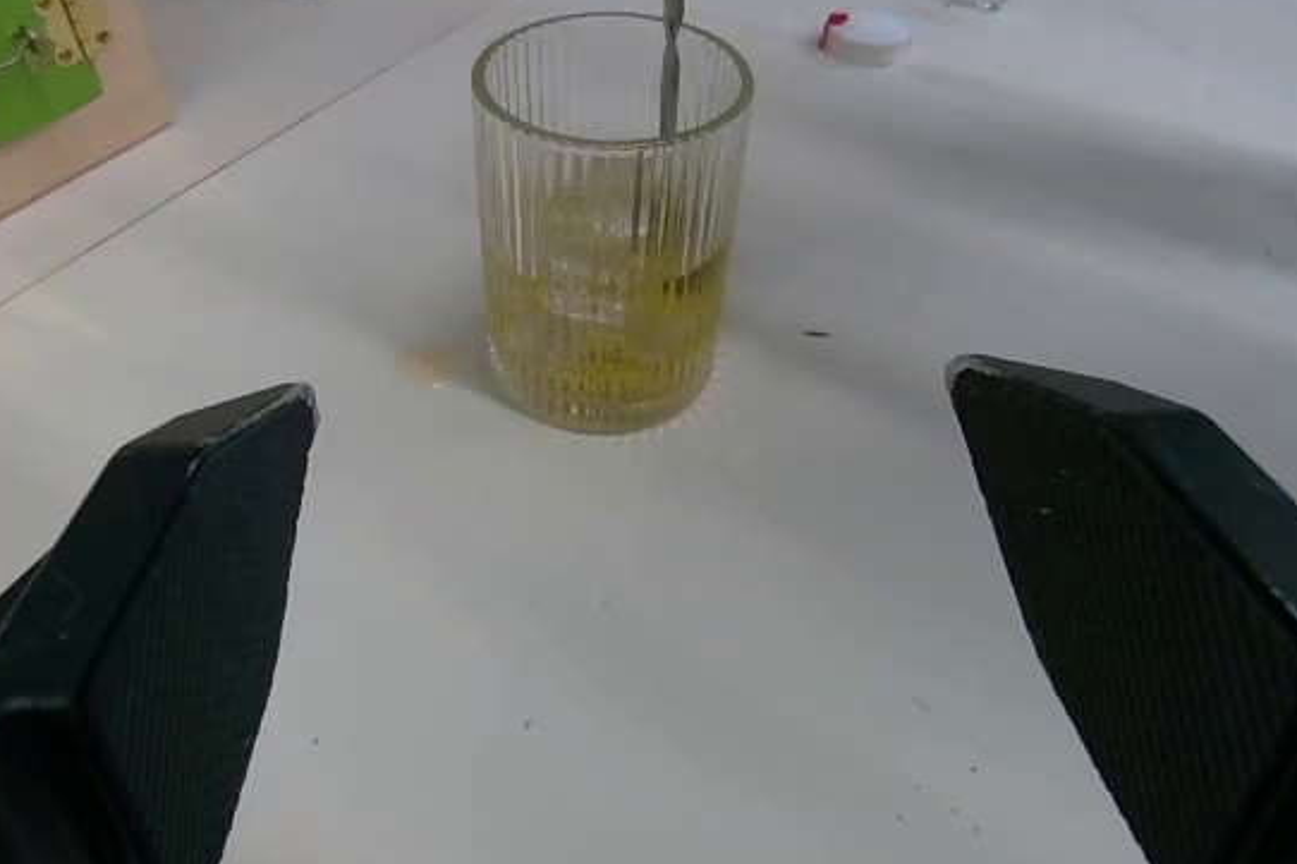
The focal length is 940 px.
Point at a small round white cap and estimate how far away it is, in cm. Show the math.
Pixel: (865, 32)
Endpoints: (821, 38), (910, 38)
Apparent span = 910 - 821 = 89 px
True span ~ 3.9 cm
Distance from the camera = focal length * true span / apparent span = 940 * 3.9 / 89 = 41.2 cm
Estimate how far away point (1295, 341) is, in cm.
27.9
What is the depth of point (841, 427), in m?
0.261
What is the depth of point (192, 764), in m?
0.068
